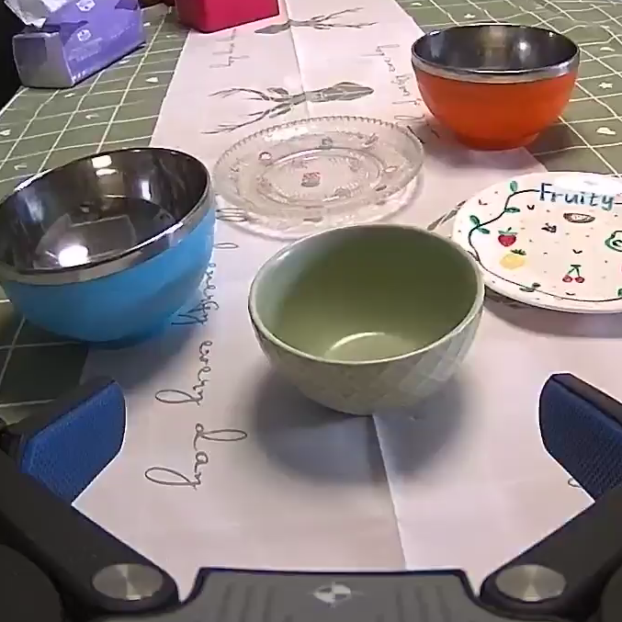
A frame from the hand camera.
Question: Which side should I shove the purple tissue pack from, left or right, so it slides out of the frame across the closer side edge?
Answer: right

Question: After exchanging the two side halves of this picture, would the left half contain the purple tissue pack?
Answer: no

